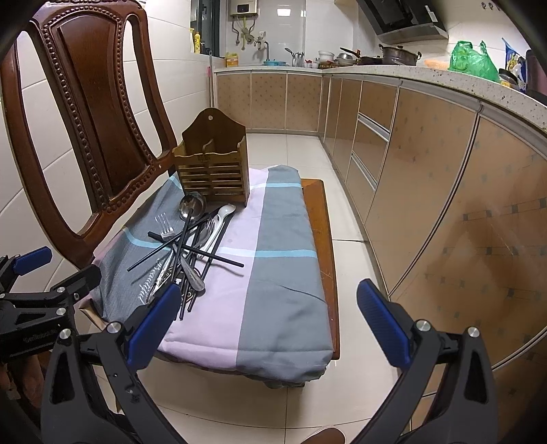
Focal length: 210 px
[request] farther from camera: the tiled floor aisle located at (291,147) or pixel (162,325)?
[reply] The tiled floor aisle located at (291,147)
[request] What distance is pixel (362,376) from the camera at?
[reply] ~487 millimeters
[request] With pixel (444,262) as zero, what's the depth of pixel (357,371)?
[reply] ~118 millimeters
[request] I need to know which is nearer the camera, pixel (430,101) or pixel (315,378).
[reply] Pixel (315,378)
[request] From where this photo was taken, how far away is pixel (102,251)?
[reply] ~278 millimeters
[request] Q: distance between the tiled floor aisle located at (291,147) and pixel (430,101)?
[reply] ~1603 millimeters
